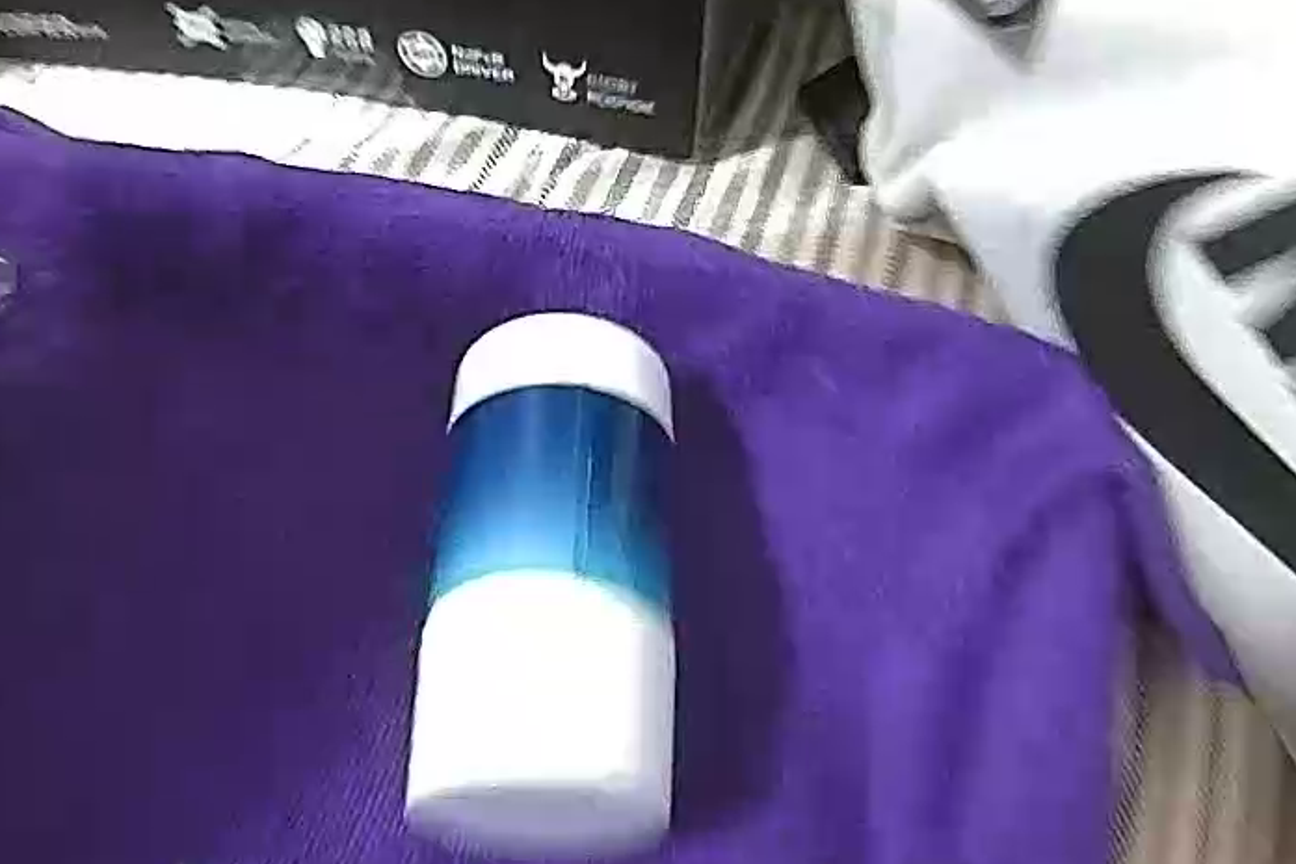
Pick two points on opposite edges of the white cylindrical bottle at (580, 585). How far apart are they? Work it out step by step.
True size ~ 3.2 cm
Endpoints: (433, 580), (667, 589)
Apparent size = sqrt((667 - 433)**2 + (589 - 580)**2) = 234 px
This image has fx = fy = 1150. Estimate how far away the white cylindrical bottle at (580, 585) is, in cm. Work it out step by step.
Depth = focal length * true size / apparent size = 1150 * 3.2 / 234 = 15.7 cm
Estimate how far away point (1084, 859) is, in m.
0.133
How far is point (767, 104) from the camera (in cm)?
25.8
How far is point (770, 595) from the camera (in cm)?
18.3
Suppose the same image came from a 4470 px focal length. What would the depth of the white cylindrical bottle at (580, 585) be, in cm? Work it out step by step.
Depth = focal length * true size / apparent size = 4470 * 3.2 / 234 = 61.1 cm
